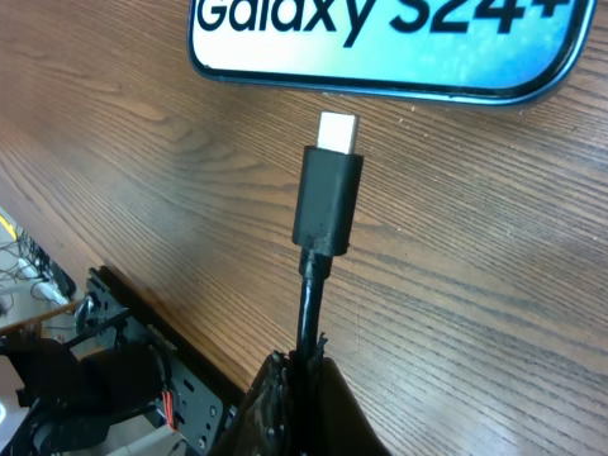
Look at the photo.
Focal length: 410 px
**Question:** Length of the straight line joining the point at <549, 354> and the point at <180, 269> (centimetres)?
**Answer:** 33.1 cm

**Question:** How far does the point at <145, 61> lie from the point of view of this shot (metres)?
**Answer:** 0.428 m

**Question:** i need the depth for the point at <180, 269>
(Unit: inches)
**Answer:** 16.7 in

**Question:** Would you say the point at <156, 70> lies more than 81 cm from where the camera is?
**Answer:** No

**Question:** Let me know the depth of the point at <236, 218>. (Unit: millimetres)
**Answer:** 371 mm

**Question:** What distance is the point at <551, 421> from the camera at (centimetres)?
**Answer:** 23.8 cm

